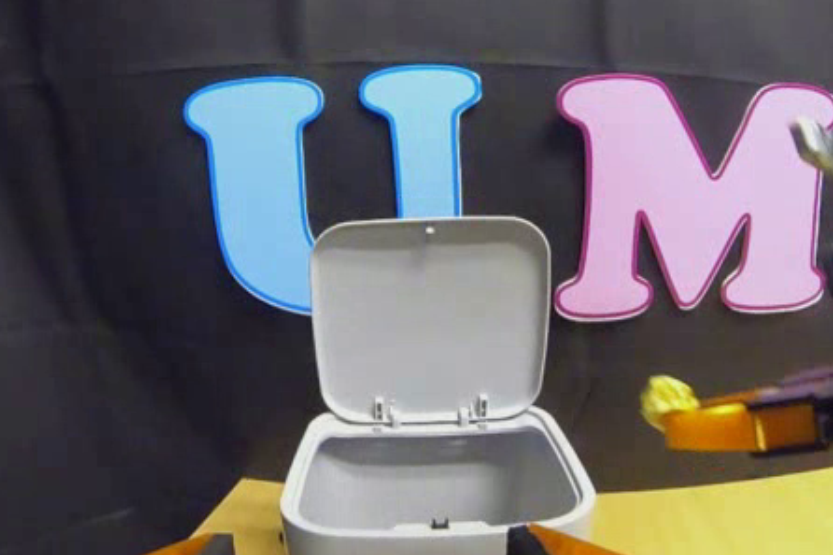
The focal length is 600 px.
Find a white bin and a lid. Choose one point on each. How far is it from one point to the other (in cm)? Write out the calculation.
White bin: at (436, 464), depth ≈ 53.8 cm
Lid: at (428, 286), depth ≈ 48.0 cm
Offset across the image ≈ 19.7 cm
Depth offset = 53.8 - 48.0 = 5.8 cm
Distance = sqrt(offset across the image^2 + depth offset^2) = sqrt(19.7^2 + 5.8^2) = 20.5 cm
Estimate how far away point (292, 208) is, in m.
0.663
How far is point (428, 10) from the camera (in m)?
0.598
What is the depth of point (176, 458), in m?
0.813
